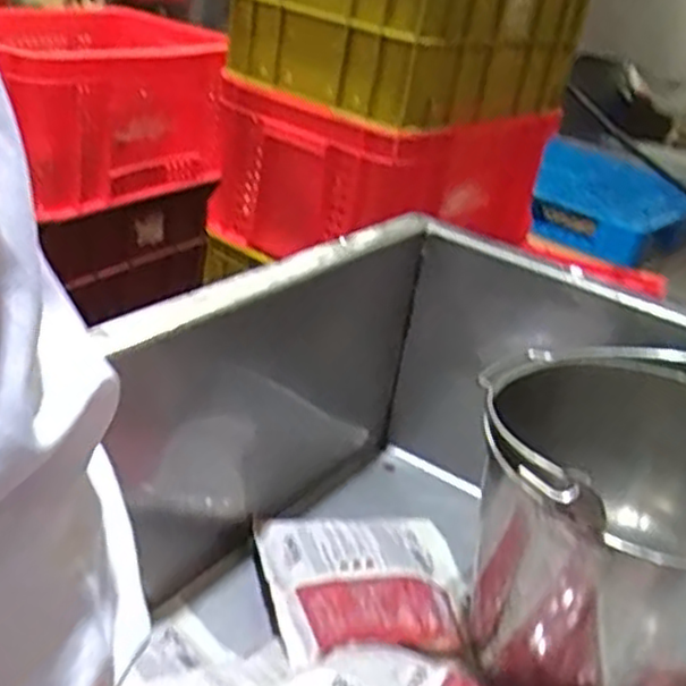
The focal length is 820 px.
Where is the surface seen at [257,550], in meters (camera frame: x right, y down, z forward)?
(-0.065, 0.159, 0.635)

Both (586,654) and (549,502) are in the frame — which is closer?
(549,502)

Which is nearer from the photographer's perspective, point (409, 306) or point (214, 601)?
point (214, 601)

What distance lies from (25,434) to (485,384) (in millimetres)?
351

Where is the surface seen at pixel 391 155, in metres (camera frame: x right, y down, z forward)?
(0.065, -0.248, 1.080)

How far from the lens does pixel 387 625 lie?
22.82 inches

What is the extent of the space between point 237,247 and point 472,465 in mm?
660

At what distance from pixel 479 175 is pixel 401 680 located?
912mm

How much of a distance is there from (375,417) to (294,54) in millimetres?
583

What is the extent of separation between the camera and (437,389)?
766 millimetres

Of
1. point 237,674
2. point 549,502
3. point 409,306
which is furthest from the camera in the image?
point 409,306

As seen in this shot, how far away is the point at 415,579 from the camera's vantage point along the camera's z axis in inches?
24.65

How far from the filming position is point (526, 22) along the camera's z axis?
1.28m

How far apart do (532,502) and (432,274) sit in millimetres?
307

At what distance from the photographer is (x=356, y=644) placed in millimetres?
555

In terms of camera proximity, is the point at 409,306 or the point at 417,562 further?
the point at 409,306

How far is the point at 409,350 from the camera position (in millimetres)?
773

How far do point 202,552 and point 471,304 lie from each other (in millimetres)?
306

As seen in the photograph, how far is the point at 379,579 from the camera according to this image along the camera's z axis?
24.01 inches

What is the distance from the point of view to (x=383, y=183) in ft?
3.75

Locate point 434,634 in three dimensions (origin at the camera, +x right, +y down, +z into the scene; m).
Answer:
(0.065, 0.206, 0.587)

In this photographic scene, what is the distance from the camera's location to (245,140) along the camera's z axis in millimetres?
1230

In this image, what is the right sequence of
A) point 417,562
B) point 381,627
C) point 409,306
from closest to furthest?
point 381,627 < point 417,562 < point 409,306
